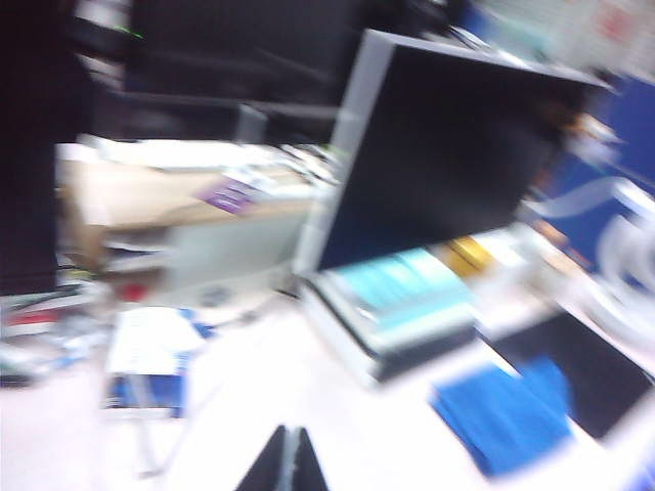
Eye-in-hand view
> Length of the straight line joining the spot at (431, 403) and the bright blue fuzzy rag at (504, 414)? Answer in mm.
About 115 mm.
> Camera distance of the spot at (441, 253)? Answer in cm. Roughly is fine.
About 98 cm.
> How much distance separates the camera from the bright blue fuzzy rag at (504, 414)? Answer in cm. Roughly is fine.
About 74 cm.
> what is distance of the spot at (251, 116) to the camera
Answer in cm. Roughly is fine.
About 84 cm.
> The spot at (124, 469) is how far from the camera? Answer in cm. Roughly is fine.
About 54 cm.
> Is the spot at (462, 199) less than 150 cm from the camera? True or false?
True.
